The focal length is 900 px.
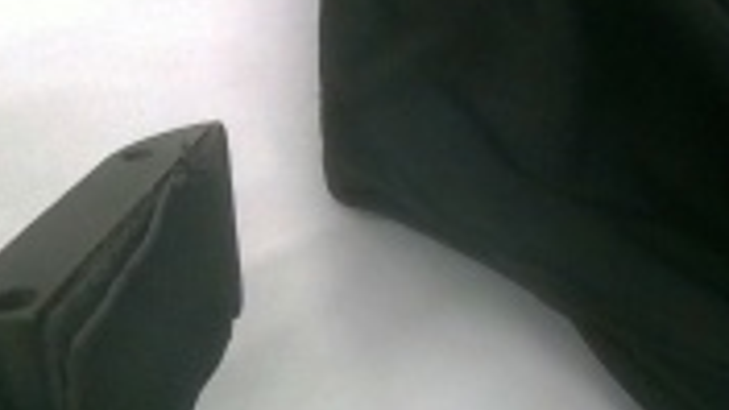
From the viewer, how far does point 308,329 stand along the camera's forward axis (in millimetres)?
134

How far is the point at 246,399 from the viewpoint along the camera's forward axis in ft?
0.43

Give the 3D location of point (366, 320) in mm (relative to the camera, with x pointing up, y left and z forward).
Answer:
(-17, -1, 135)

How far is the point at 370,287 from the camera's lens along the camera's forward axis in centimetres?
13.6

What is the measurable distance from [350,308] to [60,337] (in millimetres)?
71

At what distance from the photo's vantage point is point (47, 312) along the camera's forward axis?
6.7 centimetres

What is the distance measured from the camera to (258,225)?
13.7 cm

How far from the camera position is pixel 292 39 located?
5.60 inches

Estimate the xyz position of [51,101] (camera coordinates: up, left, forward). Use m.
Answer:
(0.016, 0.045, 0.139)

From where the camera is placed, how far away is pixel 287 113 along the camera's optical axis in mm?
139

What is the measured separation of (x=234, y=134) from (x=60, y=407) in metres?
0.08

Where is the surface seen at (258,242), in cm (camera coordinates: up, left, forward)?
(-0.5, 1.5, 13.7)

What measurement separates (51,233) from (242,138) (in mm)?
65

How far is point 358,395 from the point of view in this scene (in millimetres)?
132

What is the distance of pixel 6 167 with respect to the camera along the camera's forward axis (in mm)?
136
